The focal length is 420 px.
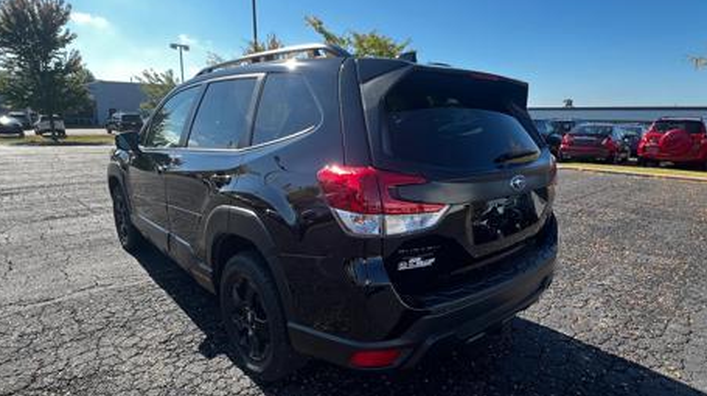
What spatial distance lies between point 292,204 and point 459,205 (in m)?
0.82

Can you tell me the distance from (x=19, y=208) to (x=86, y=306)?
5.01 m

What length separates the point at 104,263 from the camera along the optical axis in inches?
178

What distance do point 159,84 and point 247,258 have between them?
45.1 meters

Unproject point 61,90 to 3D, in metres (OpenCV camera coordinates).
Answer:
(-20.95, -7.66, 29.67)

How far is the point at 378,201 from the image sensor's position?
1.84 metres

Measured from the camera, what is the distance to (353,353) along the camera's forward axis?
6.40ft

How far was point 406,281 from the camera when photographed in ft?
6.34

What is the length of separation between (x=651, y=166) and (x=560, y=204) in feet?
30.5

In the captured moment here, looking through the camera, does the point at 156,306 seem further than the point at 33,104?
No

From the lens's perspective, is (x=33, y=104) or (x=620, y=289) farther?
(x=33, y=104)

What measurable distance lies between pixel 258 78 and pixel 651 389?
313cm

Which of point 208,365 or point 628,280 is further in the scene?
point 628,280

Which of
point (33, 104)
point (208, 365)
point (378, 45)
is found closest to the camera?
point (208, 365)

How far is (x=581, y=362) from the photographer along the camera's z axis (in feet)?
9.35

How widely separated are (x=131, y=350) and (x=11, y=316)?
1303mm

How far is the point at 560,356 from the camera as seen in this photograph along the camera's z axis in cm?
292

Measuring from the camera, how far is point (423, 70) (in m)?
2.31

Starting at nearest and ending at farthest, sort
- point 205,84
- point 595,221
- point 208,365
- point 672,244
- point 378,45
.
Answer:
point 208,365, point 205,84, point 672,244, point 595,221, point 378,45

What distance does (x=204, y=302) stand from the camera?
3.61 meters

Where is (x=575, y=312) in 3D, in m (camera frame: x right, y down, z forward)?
(1.87, 0.98, 3.60)

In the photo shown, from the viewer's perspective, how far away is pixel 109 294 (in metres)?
3.75

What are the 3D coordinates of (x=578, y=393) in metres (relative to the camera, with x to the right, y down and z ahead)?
(1.34, 1.17, 2.52)
